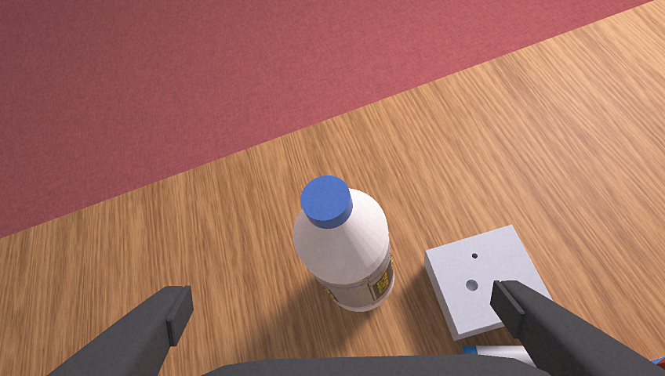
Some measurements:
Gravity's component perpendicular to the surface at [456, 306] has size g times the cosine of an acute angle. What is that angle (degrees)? 0
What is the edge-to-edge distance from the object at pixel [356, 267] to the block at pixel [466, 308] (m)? 0.030
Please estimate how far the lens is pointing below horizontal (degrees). 60
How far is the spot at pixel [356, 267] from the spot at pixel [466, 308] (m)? 0.117
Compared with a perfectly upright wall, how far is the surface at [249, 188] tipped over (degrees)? 90
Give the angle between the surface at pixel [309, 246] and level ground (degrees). 59
